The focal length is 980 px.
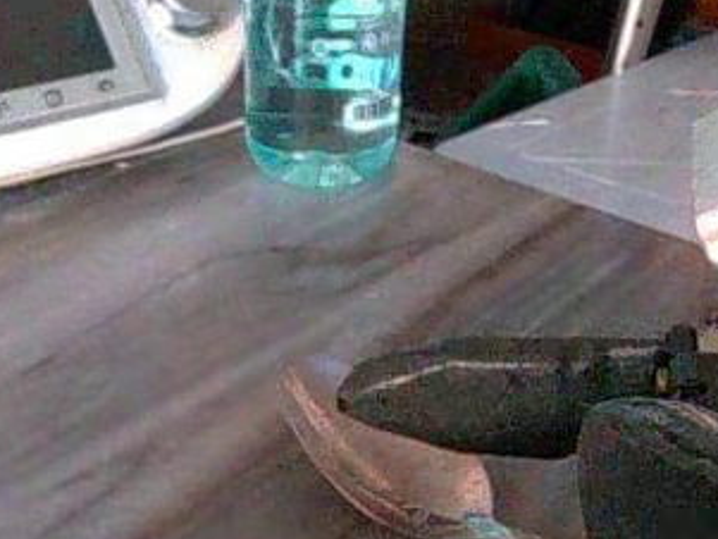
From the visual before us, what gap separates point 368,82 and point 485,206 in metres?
0.073

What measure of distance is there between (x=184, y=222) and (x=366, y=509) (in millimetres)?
186

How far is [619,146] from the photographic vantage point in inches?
20.05

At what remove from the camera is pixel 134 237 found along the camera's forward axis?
389 mm

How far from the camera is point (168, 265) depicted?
0.371 meters

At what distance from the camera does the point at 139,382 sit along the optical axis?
0.985ft

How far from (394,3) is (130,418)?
21.7 cm

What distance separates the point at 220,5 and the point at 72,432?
24.7cm

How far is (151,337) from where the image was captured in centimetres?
32.5

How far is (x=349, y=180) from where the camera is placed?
0.439 m

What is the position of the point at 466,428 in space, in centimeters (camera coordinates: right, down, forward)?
(2.6, 4.0, 24.6)

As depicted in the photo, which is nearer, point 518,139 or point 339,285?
point 339,285

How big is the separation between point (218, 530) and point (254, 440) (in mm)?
39

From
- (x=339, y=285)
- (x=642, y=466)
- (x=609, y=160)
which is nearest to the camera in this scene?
(x=642, y=466)

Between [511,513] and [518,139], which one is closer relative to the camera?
[511,513]

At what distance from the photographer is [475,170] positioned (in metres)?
0.469

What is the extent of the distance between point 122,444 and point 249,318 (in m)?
0.081

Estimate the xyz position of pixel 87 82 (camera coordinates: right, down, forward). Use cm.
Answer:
(-11.9, -8.2, 41.9)

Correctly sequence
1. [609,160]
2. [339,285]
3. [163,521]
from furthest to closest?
1. [609,160]
2. [339,285]
3. [163,521]

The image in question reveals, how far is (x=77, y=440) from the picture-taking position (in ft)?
0.896

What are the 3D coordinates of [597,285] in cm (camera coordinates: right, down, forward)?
(8.6, 0.6, 37.5)

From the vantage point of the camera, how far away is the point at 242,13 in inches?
18.23

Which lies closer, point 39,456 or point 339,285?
point 39,456
